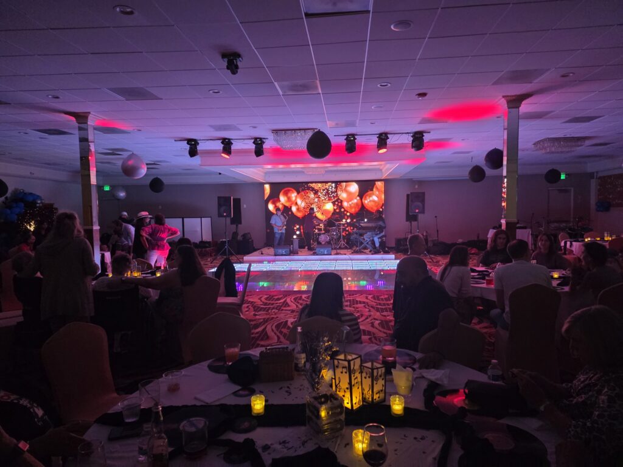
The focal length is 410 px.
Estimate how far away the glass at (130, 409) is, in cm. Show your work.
Edges: (130, 397), (130, 422)
Physical span ~ 10.3 cm
Span in the image = 422 - 397 = 25 px
Distance from the camera = focal length * physical span / span in the image = 410 * 10.3 / 25 = 168.9 cm
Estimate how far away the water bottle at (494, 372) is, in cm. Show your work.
Edges: (495, 359), (495, 381)
Physical span ~ 10.0 cm
Span in the image = 381 - 359 = 22 px
Distance from the camera = focal length * physical span / span in the image = 410 * 10.0 / 22 = 186.4 cm
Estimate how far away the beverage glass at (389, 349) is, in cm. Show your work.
Edges: (389, 338), (388, 361)
Physical span ~ 13.0 cm
Span in the image = sqrt((389 - 388)**2 + (361 - 338)**2) = 23 px
Distance from the camera = focal length * physical span / span in the image = 410 * 13.0 / 23 = 231.7 cm
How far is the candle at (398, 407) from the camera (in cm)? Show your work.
Edges: (397, 394), (397, 416)
Physical span ~ 9.1 cm
Span in the image = 416 - 394 = 22 px
Distance from the camera = focal length * physical span / span in the image = 410 * 9.1 / 22 = 169.6 cm
